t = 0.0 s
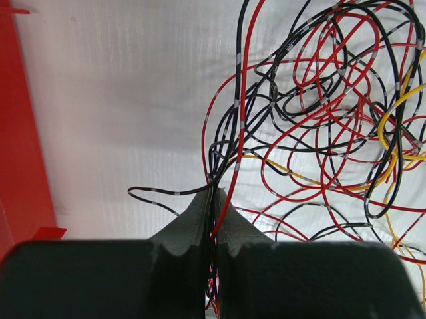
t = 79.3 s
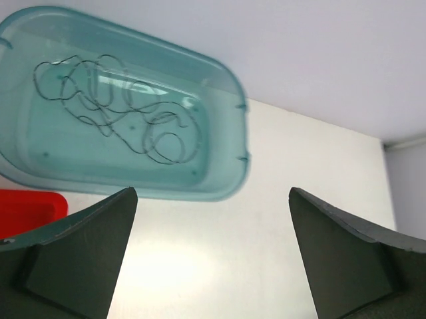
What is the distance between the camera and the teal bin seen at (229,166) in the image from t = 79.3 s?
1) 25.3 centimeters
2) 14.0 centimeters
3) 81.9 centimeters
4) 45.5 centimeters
4
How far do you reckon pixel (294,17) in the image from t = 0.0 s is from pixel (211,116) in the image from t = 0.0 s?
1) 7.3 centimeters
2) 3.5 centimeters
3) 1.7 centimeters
1
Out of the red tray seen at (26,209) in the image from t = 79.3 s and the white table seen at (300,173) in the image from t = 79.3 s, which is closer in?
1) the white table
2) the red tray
2
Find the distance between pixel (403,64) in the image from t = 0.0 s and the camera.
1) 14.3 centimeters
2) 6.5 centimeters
1
